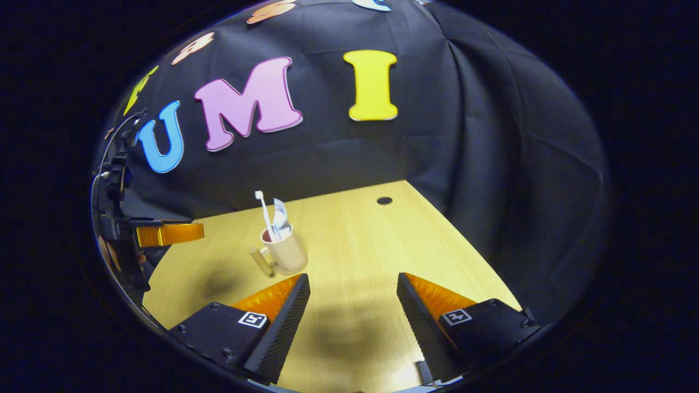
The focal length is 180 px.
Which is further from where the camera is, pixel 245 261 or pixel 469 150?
pixel 469 150

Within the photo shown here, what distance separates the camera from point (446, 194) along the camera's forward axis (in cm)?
63.9

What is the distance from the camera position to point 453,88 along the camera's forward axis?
1.412ft

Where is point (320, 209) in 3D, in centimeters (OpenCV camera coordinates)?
(-10.3, 3.4, 59.4)

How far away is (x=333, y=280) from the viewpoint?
32.9 centimetres

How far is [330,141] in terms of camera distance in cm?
54.9

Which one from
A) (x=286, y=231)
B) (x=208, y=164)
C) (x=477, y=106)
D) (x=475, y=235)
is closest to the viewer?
(x=286, y=231)

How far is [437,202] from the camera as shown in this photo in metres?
0.67

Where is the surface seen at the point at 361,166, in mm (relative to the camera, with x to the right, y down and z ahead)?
(39, -144, 624)

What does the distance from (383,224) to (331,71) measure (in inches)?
21.52

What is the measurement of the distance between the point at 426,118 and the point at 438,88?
0.15m

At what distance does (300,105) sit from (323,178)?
0.31 metres

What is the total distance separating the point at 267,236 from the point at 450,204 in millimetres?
663

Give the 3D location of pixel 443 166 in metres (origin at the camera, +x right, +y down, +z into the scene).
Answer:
(0.361, -0.154, 0.602)

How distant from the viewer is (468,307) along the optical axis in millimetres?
66

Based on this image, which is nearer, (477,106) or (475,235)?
(477,106)

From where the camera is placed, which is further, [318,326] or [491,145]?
[491,145]

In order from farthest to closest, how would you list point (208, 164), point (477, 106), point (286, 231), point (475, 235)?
point (475, 235), point (208, 164), point (477, 106), point (286, 231)

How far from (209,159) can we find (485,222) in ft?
3.47

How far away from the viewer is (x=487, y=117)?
0.39 m

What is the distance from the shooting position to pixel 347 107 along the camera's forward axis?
1.581 feet

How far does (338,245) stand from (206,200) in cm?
65.7

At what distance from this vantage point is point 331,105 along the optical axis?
1.543 feet
